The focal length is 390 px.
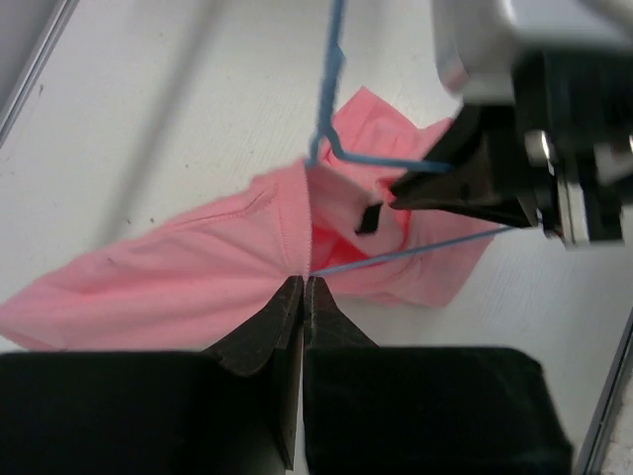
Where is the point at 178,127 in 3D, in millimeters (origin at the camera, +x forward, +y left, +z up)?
(432, 158, 130)

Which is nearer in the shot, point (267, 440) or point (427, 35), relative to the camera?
point (267, 440)

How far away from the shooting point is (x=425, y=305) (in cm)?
39.1

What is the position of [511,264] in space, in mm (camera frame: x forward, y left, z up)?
(390, -196, -22)

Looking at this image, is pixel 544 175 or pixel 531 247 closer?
pixel 544 175

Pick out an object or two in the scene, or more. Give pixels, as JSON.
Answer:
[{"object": "shirt", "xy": [189, 273]}]

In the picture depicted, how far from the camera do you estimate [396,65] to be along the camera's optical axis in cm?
42.5

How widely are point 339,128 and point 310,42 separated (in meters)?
0.113

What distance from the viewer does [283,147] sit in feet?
1.384

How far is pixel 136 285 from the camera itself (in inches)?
12.52

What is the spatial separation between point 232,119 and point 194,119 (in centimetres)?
4.4

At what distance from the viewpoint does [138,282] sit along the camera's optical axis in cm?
31.8

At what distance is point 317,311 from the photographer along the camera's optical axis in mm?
104

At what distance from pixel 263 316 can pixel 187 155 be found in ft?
1.214

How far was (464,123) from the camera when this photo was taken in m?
0.160

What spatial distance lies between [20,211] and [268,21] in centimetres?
35.5

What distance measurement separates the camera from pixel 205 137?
1.408 feet

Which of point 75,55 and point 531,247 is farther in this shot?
point 75,55
